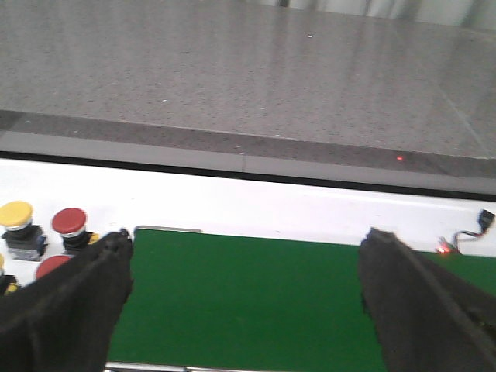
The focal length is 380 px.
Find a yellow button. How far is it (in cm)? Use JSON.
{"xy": [16, 213], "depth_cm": 43.7}
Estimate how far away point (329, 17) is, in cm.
103.9
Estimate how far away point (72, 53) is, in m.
0.697
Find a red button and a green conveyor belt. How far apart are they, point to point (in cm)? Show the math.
Red button: pixel (70, 220), depth ≈ 43.7 cm
Green conveyor belt: pixel (218, 301), depth ≈ 38.7 cm
Difference across the image ≈ 18.9 cm
Depth difference = 43.7 − 38.7 = 5.0 cm
Total distance = √(difference across the image² + depth difference²) = √(18.9² + 5.0²) = 19.6 cm
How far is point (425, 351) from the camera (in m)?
0.082
